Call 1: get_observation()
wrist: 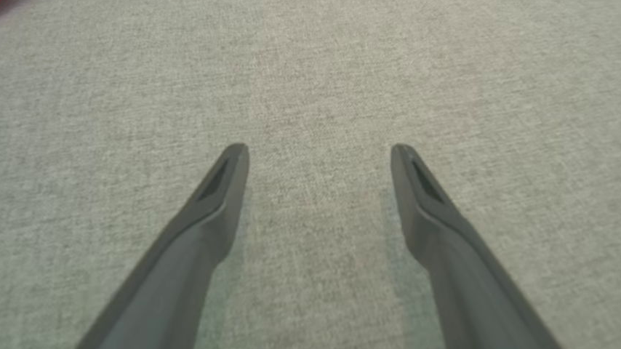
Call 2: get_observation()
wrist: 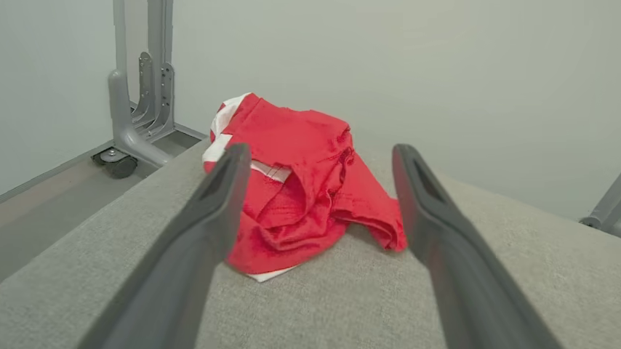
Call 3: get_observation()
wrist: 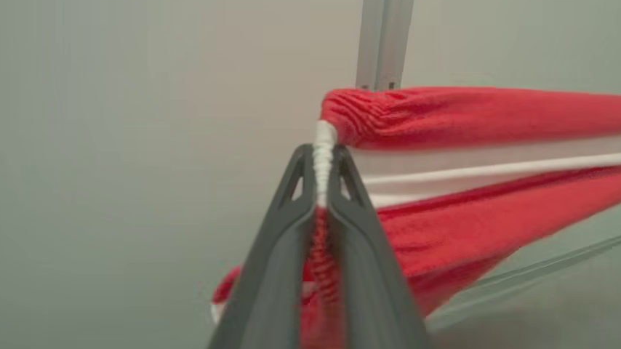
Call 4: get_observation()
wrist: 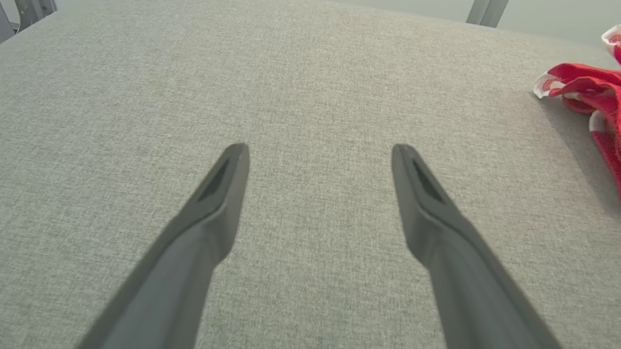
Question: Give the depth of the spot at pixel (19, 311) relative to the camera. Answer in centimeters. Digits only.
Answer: 15.3

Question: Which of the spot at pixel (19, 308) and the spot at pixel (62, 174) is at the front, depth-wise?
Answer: spot at pixel (19, 308)

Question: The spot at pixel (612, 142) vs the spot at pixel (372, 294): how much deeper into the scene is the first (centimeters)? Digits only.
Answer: 7.6

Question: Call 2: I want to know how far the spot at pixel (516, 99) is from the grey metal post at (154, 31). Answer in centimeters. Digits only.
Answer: 68.6

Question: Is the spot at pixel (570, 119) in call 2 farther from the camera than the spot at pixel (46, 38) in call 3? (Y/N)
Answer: Y

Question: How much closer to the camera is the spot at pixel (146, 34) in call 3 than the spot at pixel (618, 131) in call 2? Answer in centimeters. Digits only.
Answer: 28.4

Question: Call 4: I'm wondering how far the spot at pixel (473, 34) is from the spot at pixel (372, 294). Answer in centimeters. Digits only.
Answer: 32.6

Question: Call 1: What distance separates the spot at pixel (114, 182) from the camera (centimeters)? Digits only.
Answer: 11.1

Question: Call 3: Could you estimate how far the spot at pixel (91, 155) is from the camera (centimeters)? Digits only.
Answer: 30.9

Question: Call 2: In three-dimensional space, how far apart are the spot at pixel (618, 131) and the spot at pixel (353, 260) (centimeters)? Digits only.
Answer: 55.8

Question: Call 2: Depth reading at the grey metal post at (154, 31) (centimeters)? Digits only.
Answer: 68.9

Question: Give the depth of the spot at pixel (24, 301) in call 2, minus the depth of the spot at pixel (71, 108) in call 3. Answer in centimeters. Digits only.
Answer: -6.1

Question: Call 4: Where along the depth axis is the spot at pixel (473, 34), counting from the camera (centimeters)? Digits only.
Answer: 37.5

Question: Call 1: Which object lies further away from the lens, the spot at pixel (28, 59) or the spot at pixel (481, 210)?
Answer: spot at pixel (28, 59)

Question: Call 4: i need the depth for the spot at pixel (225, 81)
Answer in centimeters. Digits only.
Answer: 26.2

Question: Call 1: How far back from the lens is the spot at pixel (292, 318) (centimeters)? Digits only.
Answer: 9.2

